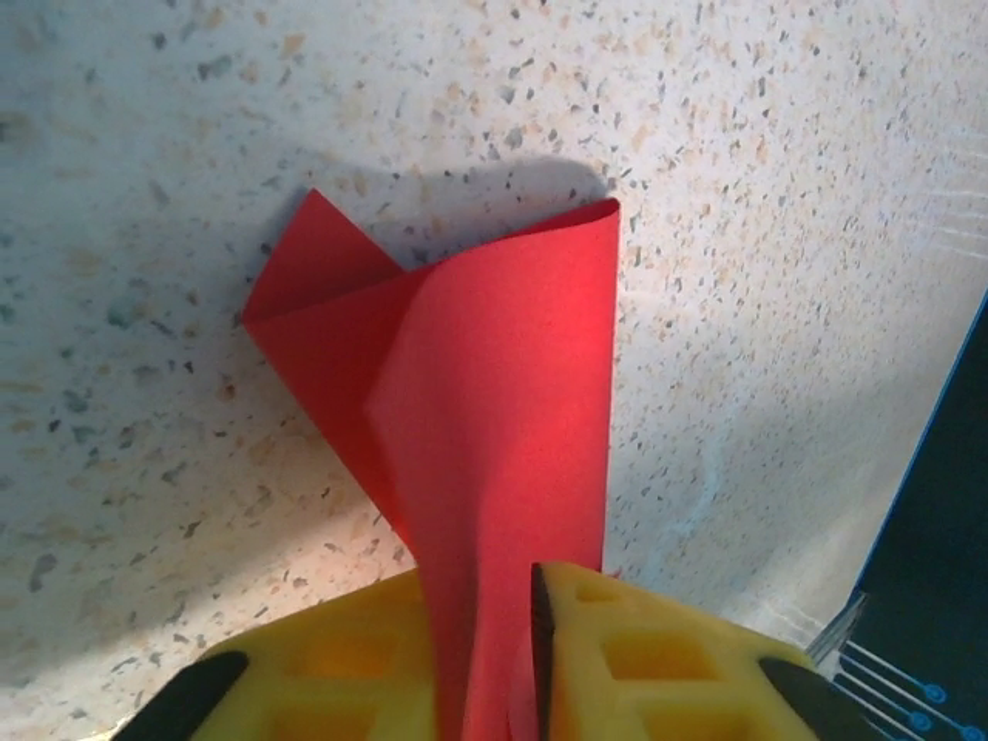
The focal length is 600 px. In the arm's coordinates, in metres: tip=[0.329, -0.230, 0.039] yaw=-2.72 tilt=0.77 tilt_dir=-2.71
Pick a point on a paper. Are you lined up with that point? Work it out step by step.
Paper: at (494, 402)
Going straight down, the gripper lands at: (411, 517)
Error right in the picture ≈ 0.020 m
Error up in the picture ≈ 0.016 m
Picture right, in the arm's axes = (cos(yaw), sin(yaw)) = (cos(-2.72), sin(-2.72)) = (-0.912, -0.409)
Picture up, in the arm's axes = (-sin(yaw), cos(yaw)) = (0.409, -0.912)
Move = error right × picture right + error up × picture up = 0.020 × (-0.912, -0.409) + 0.016 × (0.409, -0.912) = (-0.012, -0.023) m
New position = tip + move = (0.329, -0.230) + (-0.012, -0.023) = (0.317, -0.253) m
Length of the move = √((-0.012)² + (-0.023)²) = 0.026 m
Lined up (within 0.02 m)? 0.026 ≥ 0.02, so no
